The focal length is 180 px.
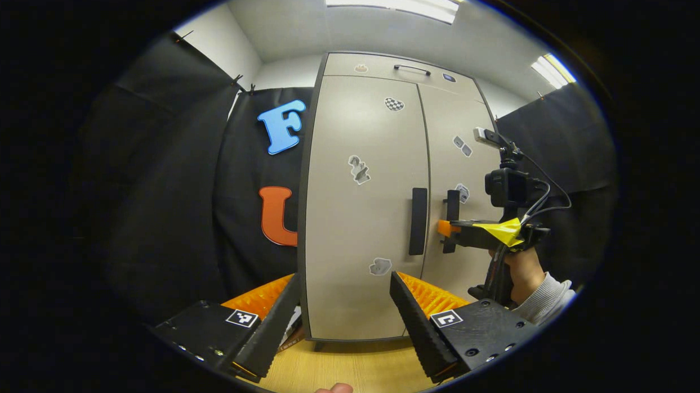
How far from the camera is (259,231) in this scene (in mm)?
639

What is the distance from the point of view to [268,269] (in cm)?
62.6

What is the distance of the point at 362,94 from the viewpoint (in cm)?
32.9

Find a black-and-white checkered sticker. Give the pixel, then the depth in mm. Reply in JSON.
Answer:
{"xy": [393, 104], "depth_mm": 330}

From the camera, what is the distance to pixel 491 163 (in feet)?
1.071

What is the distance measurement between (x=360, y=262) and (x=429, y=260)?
0.451 ft

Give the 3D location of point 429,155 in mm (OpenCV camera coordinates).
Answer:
(156, -92, 322)

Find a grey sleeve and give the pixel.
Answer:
[546, 299]

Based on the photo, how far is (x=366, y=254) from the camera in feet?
1.005

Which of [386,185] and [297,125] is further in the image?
[297,125]

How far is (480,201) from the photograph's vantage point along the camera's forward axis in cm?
31.9

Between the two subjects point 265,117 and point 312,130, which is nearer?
point 312,130

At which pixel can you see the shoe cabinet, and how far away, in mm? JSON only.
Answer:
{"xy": [358, 217], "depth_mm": 310}

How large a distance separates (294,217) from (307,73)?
904mm

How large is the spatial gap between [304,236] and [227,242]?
21.65 inches

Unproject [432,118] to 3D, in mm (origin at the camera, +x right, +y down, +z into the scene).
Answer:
(180, -195, 330)

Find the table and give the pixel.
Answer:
[352,369]

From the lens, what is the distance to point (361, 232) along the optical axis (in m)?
0.309

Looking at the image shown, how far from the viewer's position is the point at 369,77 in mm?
336

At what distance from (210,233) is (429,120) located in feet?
2.771

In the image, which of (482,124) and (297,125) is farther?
(297,125)
